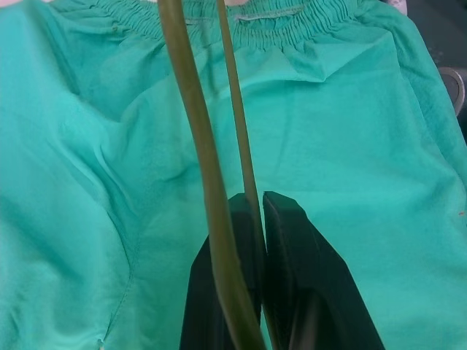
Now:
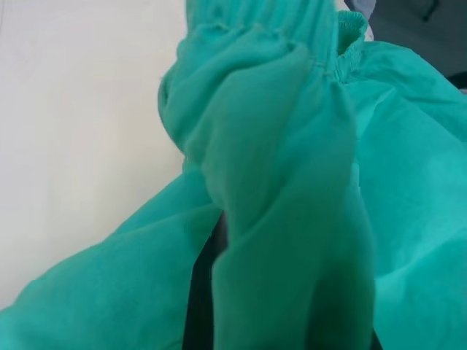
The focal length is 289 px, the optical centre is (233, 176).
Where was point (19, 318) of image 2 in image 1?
out of view
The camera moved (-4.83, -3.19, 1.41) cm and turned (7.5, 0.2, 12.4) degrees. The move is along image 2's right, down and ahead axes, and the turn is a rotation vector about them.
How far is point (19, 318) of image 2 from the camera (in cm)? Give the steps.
Same point in image 1: out of view, so can't triangulate
Estimated depth ≈ 10.4 cm
